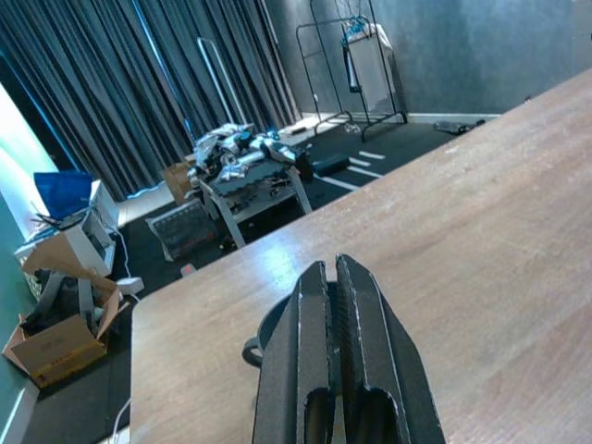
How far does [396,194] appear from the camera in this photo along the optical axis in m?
0.60

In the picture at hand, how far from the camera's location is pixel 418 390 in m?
0.07

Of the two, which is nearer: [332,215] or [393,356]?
[393,356]

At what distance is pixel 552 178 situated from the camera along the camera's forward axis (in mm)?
487

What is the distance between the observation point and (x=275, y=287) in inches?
18.94

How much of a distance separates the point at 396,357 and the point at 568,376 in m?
0.26

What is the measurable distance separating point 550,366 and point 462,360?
0.06 meters

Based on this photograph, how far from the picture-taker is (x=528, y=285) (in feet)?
1.11

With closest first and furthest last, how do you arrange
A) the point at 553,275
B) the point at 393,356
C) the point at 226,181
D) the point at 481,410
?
the point at 393,356 < the point at 481,410 < the point at 553,275 < the point at 226,181

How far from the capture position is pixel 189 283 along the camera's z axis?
1.873 feet

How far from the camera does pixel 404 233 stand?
0.49 meters

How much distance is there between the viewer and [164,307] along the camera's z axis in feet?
1.75

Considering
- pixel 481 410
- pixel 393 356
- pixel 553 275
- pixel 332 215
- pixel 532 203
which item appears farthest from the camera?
pixel 332 215

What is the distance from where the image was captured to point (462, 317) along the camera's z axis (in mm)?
332

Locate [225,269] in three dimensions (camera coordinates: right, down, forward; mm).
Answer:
(-111, 72, 571)

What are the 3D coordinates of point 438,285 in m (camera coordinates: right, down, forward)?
(0.144, 0.064, 0.380)

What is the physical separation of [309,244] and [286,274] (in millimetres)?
68

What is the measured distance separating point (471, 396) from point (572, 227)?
238 mm

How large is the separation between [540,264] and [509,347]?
11.3 centimetres

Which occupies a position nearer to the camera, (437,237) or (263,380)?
(263,380)

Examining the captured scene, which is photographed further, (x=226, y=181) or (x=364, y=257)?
(x=226, y=181)

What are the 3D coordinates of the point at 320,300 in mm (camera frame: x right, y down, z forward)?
(5, 18, 85)

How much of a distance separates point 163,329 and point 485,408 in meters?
0.38
